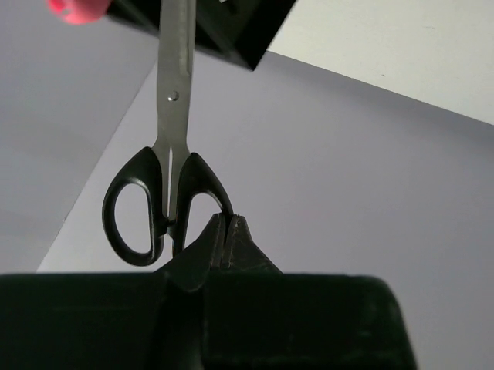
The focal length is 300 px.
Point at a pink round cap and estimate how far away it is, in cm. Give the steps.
Location: (76, 15)
Edges: (53, 12), (105, 12)
Span in pixels = 105 - 53 = 52 px
Physical span ≈ 3.7 cm
Distance = focal length · physical span / span in pixels = 300 · 3.7 / 52 = 21.3 cm
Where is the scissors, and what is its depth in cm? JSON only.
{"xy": [148, 169], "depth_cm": 14.5}
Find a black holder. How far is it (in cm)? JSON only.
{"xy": [235, 30], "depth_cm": 17.7}
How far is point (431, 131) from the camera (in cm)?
39.9
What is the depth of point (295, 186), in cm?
47.0
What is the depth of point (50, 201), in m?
0.653
